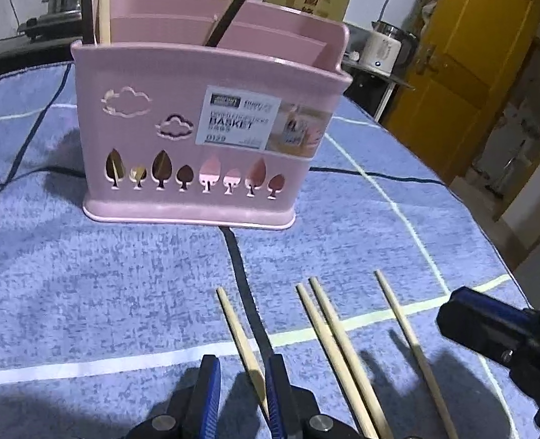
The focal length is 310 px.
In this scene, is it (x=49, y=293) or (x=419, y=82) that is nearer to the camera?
(x=49, y=293)

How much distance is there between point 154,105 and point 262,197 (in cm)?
8.9

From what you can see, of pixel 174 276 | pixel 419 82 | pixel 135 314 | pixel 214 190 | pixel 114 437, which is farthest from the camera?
pixel 419 82

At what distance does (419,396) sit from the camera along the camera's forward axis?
0.141 metres

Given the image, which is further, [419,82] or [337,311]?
[419,82]

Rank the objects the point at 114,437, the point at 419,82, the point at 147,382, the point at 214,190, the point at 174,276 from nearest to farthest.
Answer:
the point at 114,437 < the point at 147,382 < the point at 174,276 < the point at 214,190 < the point at 419,82

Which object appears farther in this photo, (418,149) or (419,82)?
(418,149)

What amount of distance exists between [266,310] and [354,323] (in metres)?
0.053

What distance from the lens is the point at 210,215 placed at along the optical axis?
192 mm

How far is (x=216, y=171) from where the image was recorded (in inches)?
6.93

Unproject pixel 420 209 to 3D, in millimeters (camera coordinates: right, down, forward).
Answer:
(159, -17, 299)

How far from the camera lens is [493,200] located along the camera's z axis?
2.965 m

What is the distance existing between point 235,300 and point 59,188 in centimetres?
14.8

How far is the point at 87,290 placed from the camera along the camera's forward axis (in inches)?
5.24

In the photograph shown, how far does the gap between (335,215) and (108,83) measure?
181 millimetres

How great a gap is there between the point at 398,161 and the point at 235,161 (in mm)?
286

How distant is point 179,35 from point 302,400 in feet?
0.627

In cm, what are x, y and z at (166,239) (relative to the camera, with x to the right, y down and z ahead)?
(-6.0, 1.0, 17.1)

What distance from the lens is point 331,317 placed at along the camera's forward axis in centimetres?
16.3

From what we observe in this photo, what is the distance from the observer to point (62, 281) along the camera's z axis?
132 millimetres

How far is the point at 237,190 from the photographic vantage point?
189mm

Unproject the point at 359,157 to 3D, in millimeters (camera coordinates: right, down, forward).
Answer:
(105, -77, 350)

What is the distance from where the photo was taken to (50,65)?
35.1 centimetres
